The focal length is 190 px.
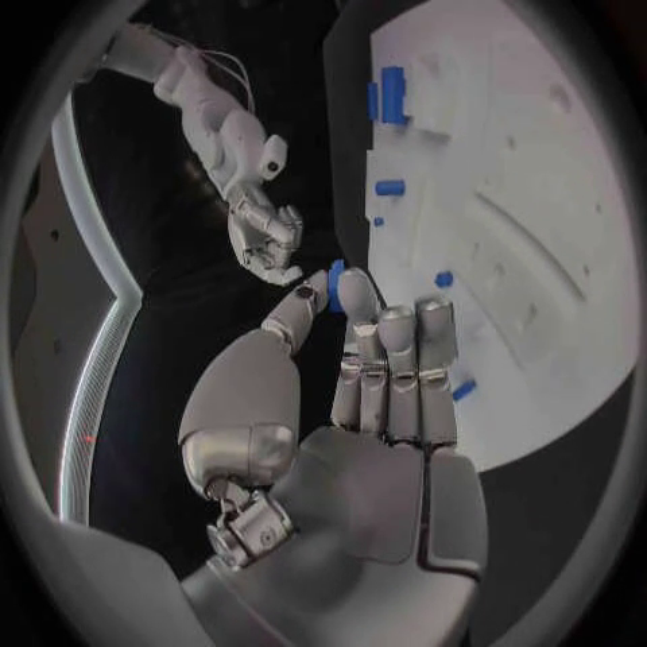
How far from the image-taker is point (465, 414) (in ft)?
0.574

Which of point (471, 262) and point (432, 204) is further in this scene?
point (432, 204)

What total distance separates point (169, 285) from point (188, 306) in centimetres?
40.5

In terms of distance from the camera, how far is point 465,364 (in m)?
0.169

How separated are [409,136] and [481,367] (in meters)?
0.232

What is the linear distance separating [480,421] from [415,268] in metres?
0.182

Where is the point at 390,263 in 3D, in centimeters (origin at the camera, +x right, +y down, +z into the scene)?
(11.8, -8.9, 31.9)

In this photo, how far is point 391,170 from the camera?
0.706ft

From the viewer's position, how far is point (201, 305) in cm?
101.9

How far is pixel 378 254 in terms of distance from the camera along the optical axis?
366 millimetres

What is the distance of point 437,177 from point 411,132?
0.214ft

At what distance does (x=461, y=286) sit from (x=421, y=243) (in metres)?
0.079

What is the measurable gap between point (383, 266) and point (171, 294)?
1502 mm

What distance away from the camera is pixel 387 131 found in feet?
0.680

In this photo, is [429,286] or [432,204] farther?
[429,286]

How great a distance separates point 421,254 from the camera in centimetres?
22.0

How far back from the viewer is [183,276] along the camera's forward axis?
117.9 centimetres

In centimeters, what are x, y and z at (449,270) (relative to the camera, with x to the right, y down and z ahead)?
(13.6, -4.7, 17.2)

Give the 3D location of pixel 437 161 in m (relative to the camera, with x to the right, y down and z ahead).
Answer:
(0.117, -0.138, 0.142)

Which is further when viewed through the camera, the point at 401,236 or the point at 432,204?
the point at 401,236

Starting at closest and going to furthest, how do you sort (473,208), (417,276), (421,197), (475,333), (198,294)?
1. (473,208)
2. (475,333)
3. (421,197)
4. (417,276)
5. (198,294)

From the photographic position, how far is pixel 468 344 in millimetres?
161

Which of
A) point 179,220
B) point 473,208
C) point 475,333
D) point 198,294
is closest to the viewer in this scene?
point 473,208
